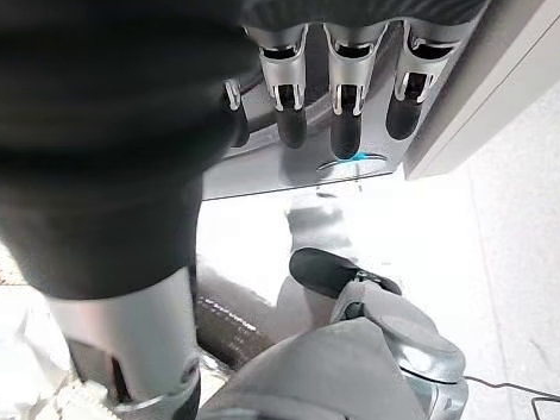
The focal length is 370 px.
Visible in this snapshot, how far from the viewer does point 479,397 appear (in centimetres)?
56.4

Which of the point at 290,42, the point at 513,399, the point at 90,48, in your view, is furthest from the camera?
the point at 513,399

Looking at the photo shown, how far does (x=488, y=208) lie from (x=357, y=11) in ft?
2.076

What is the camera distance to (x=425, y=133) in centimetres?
50.1

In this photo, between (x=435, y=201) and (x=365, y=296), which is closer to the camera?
(x=365, y=296)

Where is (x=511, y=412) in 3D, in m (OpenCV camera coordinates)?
(0.364, 0.317, 0.554)

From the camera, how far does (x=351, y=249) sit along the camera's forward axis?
0.634 m

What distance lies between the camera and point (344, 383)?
0.577 feet

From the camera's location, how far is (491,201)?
61.7 cm

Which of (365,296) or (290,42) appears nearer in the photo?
(290,42)

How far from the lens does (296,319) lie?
2.038 feet

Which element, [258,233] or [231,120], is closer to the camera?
[231,120]

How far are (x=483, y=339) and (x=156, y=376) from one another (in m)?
0.635

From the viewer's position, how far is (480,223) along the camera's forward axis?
613mm

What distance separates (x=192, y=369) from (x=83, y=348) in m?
0.026

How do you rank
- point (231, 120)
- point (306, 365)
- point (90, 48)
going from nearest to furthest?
1. point (90, 48)
2. point (231, 120)
3. point (306, 365)

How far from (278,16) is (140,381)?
0.266 feet

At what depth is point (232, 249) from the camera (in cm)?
66.1

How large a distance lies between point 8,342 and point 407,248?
0.539 m

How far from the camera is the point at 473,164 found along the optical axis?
0.632 m

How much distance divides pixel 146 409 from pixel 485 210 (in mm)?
652

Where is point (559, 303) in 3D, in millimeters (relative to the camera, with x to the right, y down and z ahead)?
(448, 150, 573)

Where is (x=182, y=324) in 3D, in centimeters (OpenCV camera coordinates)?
(-2.1, 2.4, 8.0)
